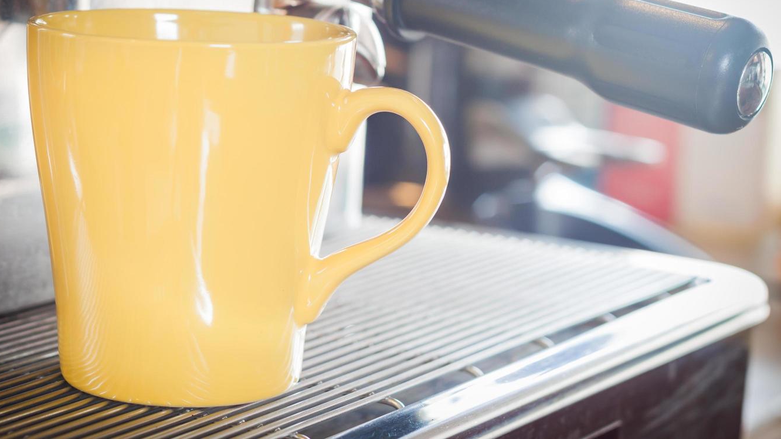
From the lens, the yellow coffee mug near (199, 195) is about 38cm away.
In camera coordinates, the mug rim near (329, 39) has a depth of 40cm.
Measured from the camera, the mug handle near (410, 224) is 41cm away.
